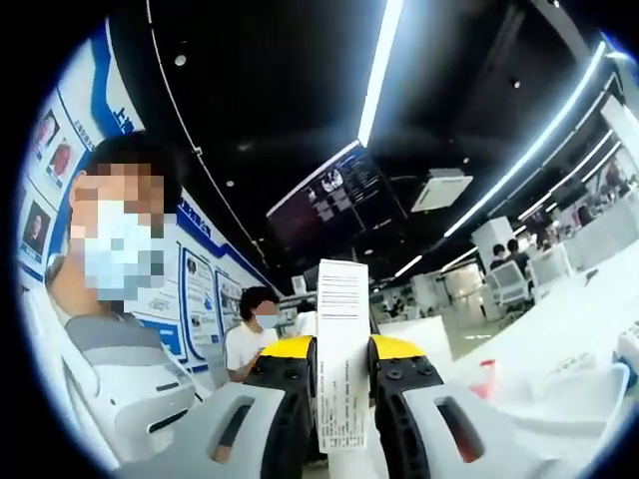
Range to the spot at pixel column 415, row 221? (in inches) I'd say 169.8 in.
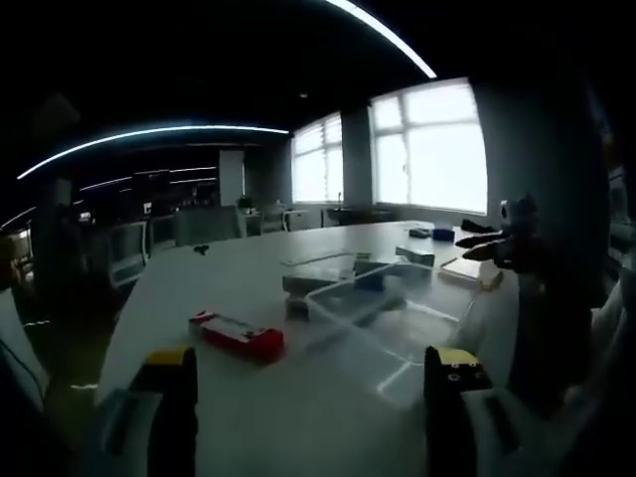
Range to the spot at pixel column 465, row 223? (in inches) I'd say 57.8 in.
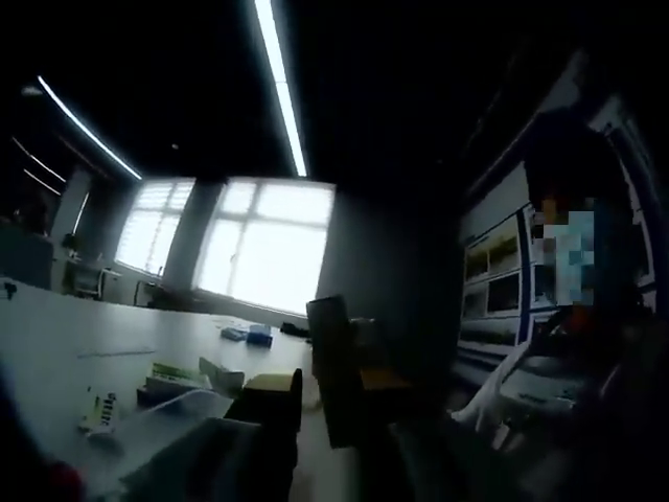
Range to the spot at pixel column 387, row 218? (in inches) I'd say 102.5 in.
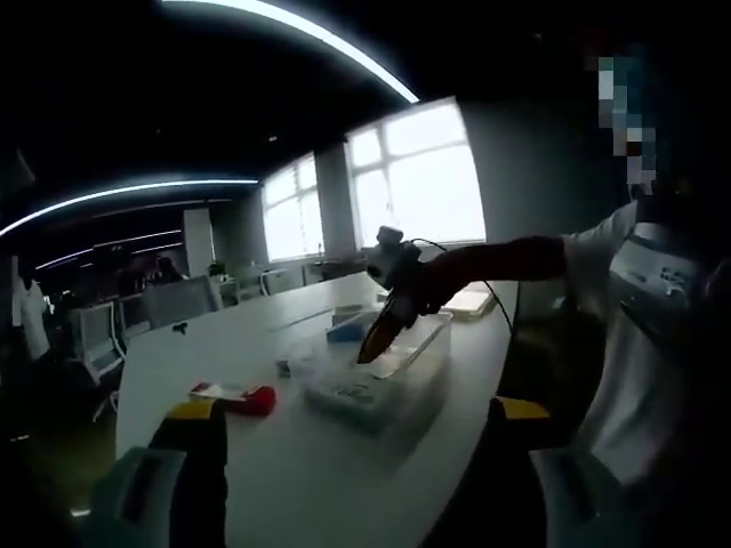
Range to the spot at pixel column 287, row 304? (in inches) I'd say 39.4 in.
